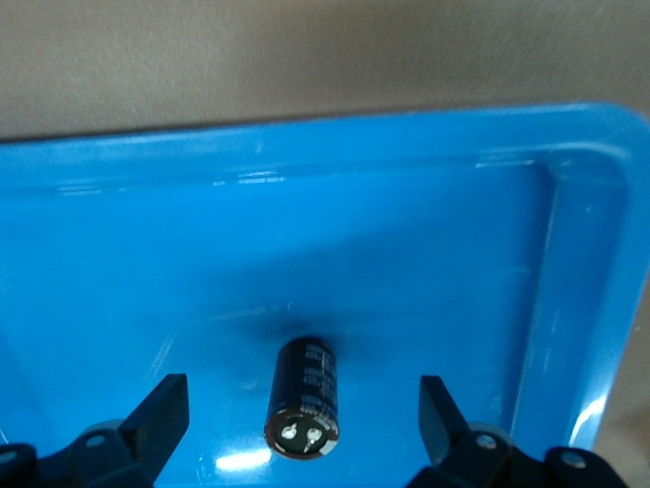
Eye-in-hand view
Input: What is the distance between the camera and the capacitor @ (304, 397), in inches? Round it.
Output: 6
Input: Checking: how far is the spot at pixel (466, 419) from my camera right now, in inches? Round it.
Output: 9
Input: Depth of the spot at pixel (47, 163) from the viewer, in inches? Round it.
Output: 5
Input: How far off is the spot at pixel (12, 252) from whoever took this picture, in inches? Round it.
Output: 7
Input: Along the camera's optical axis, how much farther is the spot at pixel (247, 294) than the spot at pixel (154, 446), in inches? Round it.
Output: 2
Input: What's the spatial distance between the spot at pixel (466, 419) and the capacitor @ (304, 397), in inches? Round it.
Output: 4
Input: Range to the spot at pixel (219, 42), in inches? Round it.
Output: 5
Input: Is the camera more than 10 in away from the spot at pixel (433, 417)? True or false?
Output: false
